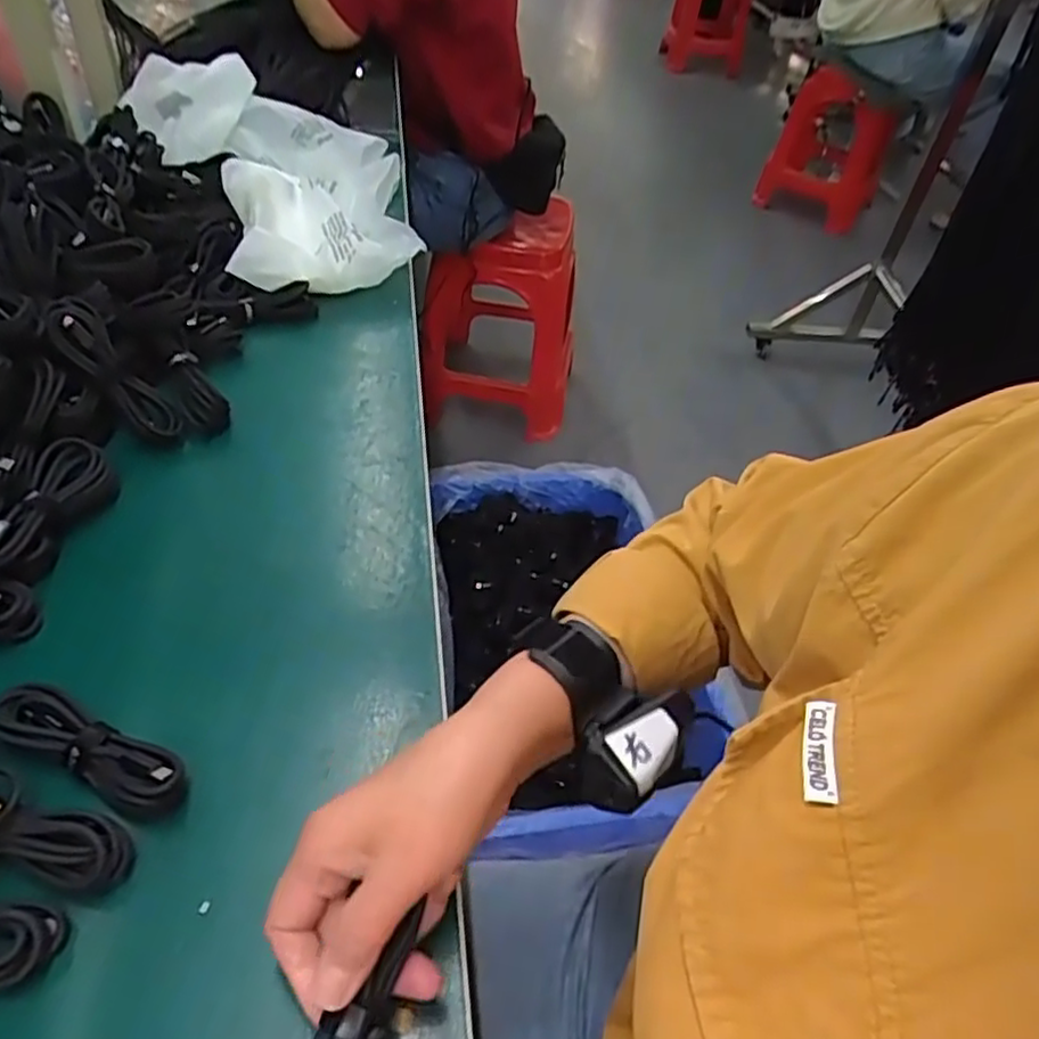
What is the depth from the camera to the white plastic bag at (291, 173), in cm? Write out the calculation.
Edge pixels: (214, 59), (365, 289)
Physical size parallel to the image plane ~ 27.1 cm
Size in the image = sqrt((365 - 214)**2 + (289 - 59)**2) = 275 px
Focal length ~ 750 px
Distance = focal length * physical size / size in the image = 750 * 27.1 / 275 = 73.9 cm
